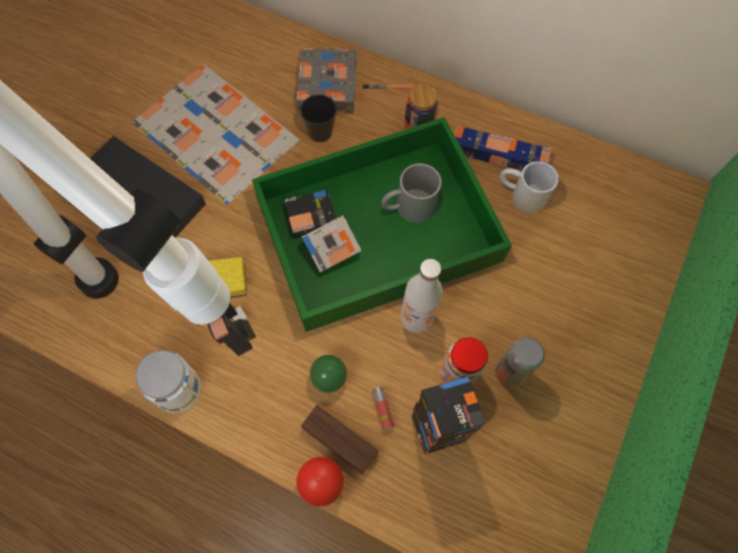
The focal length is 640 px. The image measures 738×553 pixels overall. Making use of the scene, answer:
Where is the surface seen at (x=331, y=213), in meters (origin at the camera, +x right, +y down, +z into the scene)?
(-0.073, -0.121, 1.240)

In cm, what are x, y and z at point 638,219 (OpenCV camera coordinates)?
(52.5, -11.2, 128.6)

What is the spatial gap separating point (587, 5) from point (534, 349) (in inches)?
23.69

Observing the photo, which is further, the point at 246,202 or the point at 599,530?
the point at 246,202

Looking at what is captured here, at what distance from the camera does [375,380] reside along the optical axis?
45.21 inches

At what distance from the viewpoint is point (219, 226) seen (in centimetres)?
125.8

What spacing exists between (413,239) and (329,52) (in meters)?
0.458

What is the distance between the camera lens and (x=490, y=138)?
1.305 m

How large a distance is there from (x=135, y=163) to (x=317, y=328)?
500mm

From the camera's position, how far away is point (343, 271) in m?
1.224

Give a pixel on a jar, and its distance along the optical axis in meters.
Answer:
[420, 105], 1.261 meters

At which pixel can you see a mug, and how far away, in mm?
(536, 180), 1289 mm

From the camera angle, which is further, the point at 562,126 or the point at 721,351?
the point at 562,126

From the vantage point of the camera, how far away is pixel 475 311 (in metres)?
1.204

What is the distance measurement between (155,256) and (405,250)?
26.51 inches

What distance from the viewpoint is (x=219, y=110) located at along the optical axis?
136.4 centimetres

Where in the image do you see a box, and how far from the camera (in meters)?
(499, 149), 1.296 meters

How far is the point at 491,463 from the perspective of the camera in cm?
110.0

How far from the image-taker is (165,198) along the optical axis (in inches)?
48.61
